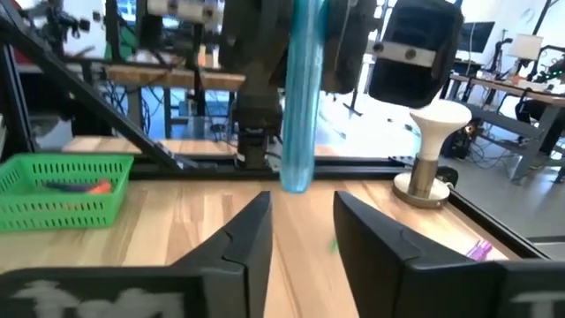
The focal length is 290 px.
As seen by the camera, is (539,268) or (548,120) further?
(548,120)

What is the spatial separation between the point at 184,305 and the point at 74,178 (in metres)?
0.49

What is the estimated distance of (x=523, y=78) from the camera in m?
2.76

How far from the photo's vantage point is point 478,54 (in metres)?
3.39

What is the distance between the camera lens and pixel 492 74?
3078 millimetres

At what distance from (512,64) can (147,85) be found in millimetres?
3446

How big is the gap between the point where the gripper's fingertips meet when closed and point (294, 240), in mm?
300

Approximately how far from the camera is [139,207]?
41.8 centimetres

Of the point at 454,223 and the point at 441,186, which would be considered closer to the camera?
the point at 454,223

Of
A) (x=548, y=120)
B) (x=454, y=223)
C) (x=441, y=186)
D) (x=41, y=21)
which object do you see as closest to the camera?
(x=454, y=223)

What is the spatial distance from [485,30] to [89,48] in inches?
155.01

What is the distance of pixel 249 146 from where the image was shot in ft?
1.69

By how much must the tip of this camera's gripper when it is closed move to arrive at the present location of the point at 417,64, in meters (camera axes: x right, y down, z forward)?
(0.073, -0.075, 0.067)

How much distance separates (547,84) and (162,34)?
357.5cm

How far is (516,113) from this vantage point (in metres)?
2.84

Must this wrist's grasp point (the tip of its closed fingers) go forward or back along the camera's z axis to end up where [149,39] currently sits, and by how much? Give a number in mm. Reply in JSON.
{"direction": "forward", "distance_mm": 68}

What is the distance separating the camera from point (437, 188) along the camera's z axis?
0.53m

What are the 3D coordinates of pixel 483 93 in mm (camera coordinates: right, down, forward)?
(2346, -735, 3301)

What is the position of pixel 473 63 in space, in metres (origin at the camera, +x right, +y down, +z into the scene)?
(2.299, -1.114, 3.396)

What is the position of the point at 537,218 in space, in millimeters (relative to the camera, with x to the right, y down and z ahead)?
(1905, 460, 2116)

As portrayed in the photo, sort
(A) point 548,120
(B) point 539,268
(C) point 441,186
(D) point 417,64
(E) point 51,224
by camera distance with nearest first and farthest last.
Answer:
(B) point 539,268 < (D) point 417,64 < (E) point 51,224 < (C) point 441,186 < (A) point 548,120

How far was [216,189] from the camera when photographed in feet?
1.60

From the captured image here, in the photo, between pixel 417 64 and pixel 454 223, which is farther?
pixel 454 223

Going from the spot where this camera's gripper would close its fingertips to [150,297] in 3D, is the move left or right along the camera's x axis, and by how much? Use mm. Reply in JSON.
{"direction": "left", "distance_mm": 27}

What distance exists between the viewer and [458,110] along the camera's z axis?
461 millimetres

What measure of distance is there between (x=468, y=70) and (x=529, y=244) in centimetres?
367.8

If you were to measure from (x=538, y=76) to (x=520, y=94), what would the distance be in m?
0.45
